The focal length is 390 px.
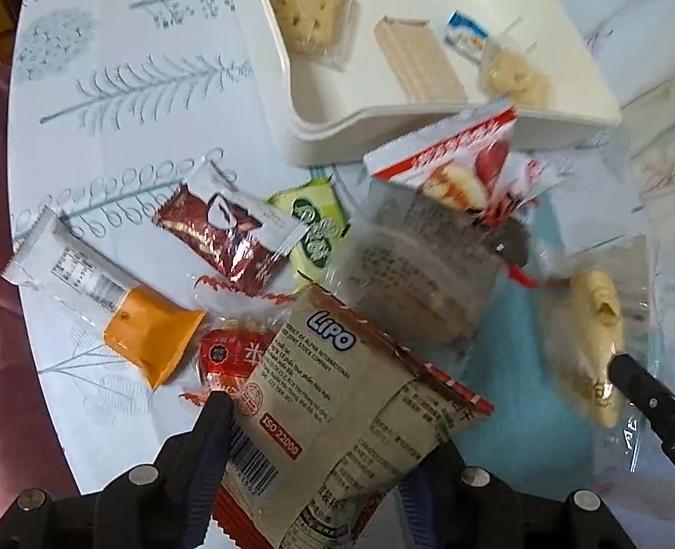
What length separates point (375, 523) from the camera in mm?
233

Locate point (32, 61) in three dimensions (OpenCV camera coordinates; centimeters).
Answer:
(-23.5, -17.8, 20.7)

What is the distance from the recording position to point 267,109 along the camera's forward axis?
0.234m

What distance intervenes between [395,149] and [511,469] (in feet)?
0.856

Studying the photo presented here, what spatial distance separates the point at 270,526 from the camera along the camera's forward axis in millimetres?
87

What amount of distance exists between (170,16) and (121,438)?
0.314 metres

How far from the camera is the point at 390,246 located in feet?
0.718

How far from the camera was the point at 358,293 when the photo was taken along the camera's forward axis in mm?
214

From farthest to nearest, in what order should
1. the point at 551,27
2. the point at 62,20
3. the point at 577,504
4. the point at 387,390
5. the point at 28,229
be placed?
the point at 551,27
the point at 62,20
the point at 28,229
the point at 387,390
the point at 577,504

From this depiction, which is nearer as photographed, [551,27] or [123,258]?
[123,258]

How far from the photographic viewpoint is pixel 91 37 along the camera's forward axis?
0.224 meters

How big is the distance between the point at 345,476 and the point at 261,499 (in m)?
0.025

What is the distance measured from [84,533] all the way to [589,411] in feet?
0.809

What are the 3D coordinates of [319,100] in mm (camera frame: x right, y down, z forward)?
(-11, -128, 268)

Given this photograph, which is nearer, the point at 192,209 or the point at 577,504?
the point at 577,504

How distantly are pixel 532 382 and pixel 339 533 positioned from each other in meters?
0.265

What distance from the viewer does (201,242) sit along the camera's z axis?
217 mm

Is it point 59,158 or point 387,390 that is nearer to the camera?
point 387,390

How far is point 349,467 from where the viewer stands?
8.7cm

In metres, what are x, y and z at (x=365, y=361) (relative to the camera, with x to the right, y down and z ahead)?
(0.007, 0.022, 0.098)

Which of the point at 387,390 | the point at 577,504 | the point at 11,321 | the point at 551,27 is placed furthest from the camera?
the point at 11,321

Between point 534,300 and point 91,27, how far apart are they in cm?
43.1

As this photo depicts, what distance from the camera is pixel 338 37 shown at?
260 millimetres
